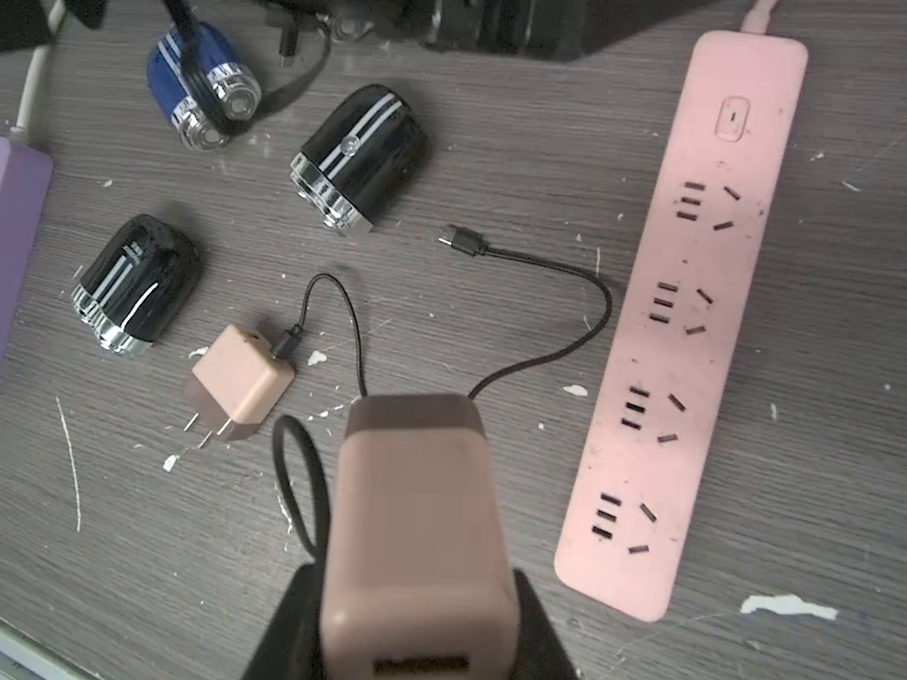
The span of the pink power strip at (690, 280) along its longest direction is 23 cm.
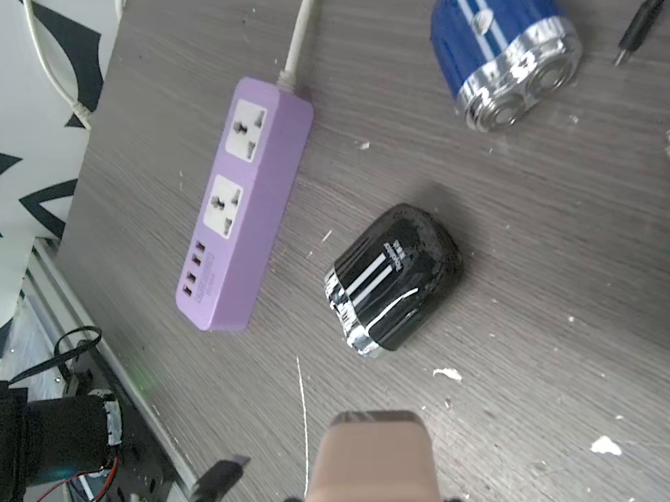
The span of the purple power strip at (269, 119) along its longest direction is 15 cm.
